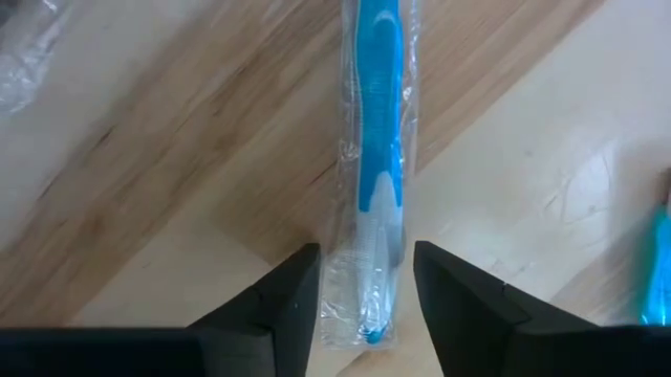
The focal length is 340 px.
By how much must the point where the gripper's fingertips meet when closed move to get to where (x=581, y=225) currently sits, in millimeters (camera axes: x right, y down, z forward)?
(78, -7, 12)

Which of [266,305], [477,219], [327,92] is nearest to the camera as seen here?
[266,305]

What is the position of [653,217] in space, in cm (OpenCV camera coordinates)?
(12.0, 1.0, 12.7)

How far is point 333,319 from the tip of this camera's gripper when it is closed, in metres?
0.03

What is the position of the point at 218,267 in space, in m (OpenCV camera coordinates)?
(-0.035, 0.022, 0.099)

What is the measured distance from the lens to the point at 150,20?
7.2 cm

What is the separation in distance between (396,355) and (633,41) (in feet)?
0.41

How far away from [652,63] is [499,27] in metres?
0.05

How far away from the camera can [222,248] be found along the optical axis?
97 millimetres

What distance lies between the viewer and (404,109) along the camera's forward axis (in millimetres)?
89

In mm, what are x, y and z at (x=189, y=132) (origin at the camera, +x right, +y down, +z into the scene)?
(-36, -14, 83)

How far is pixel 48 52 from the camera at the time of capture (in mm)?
71

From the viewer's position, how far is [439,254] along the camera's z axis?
0.303ft

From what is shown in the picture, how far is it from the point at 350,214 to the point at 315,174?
0.051ft

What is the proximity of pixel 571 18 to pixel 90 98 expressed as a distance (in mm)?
121

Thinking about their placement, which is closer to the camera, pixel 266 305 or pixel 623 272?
pixel 266 305

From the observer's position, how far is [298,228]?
100mm

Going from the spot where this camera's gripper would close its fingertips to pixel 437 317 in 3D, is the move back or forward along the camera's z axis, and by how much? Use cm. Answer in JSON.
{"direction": "back", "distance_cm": 2.3}

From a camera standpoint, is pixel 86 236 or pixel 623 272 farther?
pixel 623 272

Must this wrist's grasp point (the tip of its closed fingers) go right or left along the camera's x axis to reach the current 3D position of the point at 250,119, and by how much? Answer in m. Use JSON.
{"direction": "left", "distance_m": 0.032}

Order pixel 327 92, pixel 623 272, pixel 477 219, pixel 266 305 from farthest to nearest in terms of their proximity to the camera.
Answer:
pixel 623 272
pixel 477 219
pixel 327 92
pixel 266 305

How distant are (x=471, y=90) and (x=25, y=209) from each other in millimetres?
118

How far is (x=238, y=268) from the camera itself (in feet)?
0.33

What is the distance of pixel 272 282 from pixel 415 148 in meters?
0.05

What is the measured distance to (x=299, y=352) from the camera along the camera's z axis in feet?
0.25

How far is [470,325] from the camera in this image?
0.07 m

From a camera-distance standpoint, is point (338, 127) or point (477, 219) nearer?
point (338, 127)
